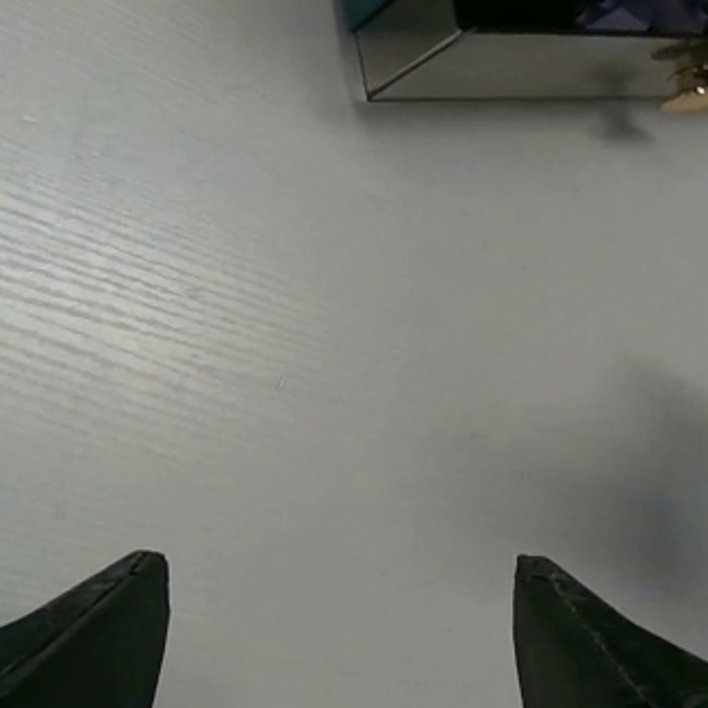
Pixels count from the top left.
### Should the end effector go left or right so it's aligned with the bottom drawer at [646, 46]?
right

### How much does the wrist need to advance for the fingertips to be even with the bottom drawer at [646, 46] in meters?
0.279 m

